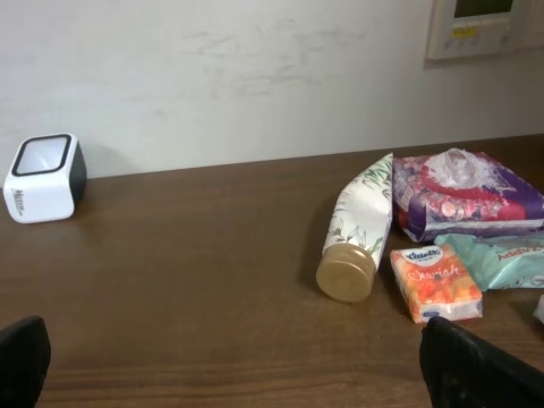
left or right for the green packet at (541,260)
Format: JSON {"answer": "right"}
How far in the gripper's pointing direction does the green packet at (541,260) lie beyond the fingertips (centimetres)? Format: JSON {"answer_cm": 18.9}
